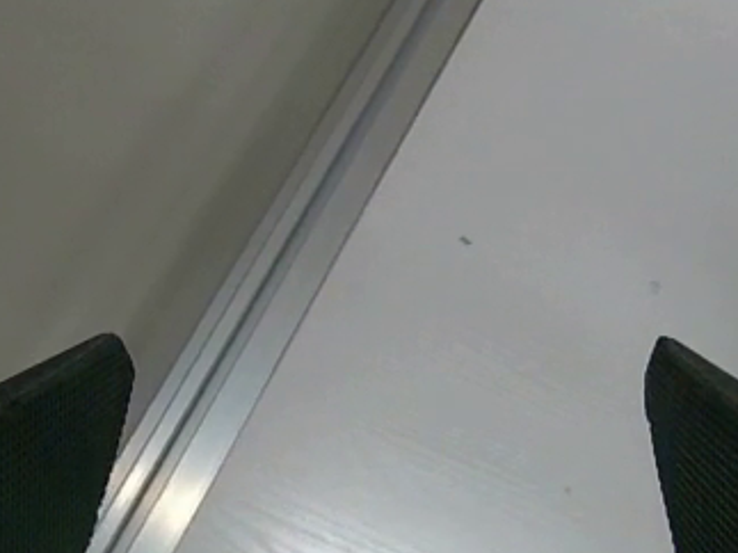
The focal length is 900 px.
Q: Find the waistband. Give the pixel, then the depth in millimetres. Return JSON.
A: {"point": null, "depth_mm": null}
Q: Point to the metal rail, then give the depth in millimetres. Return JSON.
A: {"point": [305, 245], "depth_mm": 479}
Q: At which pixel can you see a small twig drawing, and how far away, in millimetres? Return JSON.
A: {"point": null, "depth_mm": null}
